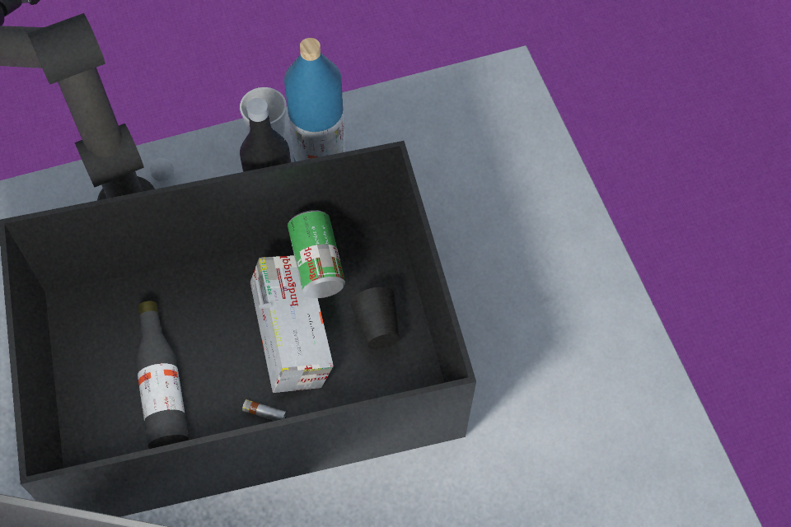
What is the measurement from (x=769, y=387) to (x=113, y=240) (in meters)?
1.66

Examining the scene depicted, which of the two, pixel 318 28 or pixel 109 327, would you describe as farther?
pixel 318 28

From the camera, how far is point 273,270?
5.520 ft

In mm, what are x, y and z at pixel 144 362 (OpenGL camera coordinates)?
(-376, -149, -1643)

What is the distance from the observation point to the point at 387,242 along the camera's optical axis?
1.81 meters

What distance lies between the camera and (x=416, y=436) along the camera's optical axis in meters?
1.60

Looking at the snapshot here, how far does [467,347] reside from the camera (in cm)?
172.6

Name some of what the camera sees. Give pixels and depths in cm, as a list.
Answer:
- box [290, 328]: 163.9 cm
- bottle [159, 383]: 162.4 cm

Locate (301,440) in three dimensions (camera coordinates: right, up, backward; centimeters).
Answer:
(-12.8, -24.1, -149.6)

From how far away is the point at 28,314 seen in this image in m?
1.60

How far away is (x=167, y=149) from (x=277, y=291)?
0.40 meters

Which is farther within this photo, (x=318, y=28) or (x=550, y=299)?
(x=318, y=28)

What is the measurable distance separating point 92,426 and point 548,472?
687 mm

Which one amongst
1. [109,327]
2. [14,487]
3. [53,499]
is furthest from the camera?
[109,327]

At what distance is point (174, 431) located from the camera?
159.2 cm

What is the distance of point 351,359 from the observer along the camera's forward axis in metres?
1.71

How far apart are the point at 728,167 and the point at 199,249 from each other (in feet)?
5.54

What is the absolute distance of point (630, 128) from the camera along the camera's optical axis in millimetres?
2979
